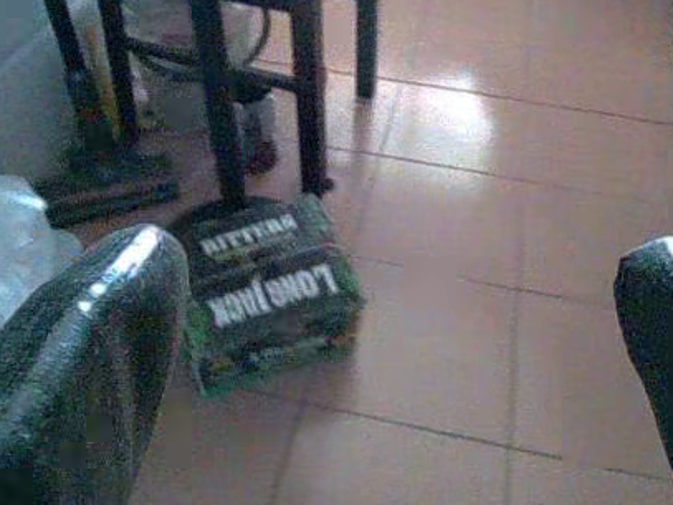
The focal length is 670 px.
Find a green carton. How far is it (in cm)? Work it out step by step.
Position in the image: (278, 300)
Edge pixels: (238, 212), (287, 368)
Size in the image = √((287 - 238)² + (368 - 212)²) = 164 px
Physical size ≈ 21.8 cm
Distance = focal length × physical size / size in the image = 670 × 21.8 / 164 = 89.1 cm
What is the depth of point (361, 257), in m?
1.064
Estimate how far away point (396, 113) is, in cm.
134.6
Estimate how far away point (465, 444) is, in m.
0.853
